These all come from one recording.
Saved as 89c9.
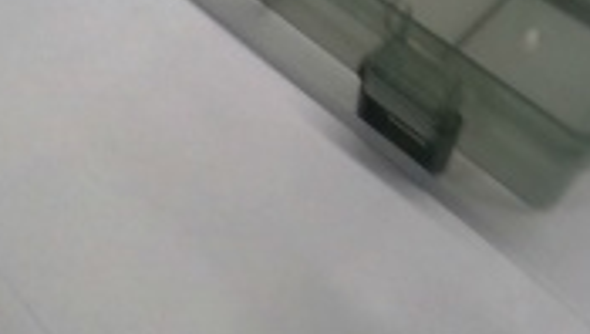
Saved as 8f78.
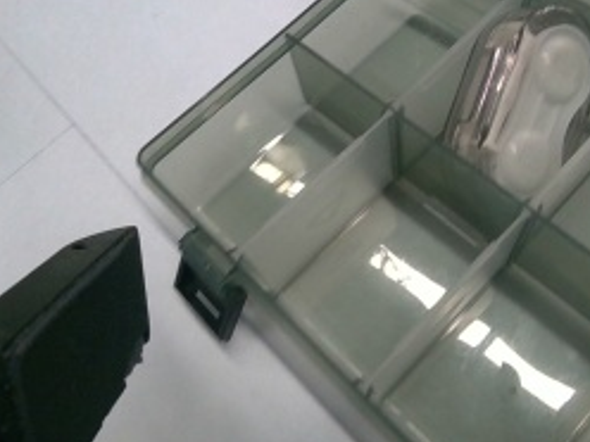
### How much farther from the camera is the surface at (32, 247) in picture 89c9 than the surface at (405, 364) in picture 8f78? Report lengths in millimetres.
42 mm.

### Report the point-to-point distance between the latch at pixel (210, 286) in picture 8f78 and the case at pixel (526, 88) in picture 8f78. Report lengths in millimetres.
112 mm.

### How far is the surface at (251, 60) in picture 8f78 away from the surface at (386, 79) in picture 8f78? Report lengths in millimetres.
63 mm.

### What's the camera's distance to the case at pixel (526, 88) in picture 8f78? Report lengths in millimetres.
149 mm.

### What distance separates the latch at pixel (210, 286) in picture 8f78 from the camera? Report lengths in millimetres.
160 mm.

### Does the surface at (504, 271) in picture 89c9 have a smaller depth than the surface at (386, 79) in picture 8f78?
Yes.

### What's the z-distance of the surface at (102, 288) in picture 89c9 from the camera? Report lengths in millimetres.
182 mm.

